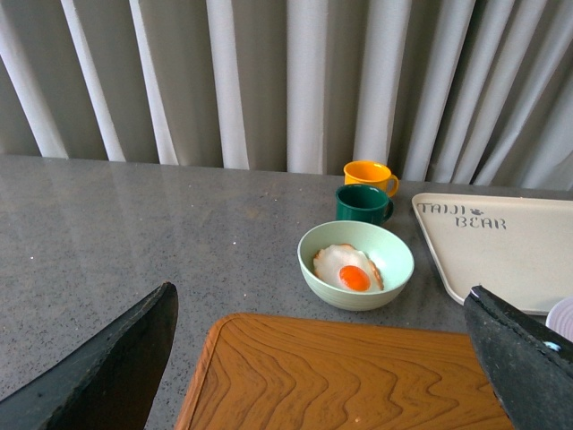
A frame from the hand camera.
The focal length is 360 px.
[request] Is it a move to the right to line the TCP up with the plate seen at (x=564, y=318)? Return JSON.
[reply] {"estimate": true}
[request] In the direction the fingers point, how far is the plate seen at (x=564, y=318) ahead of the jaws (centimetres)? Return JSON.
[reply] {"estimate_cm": 20.1}
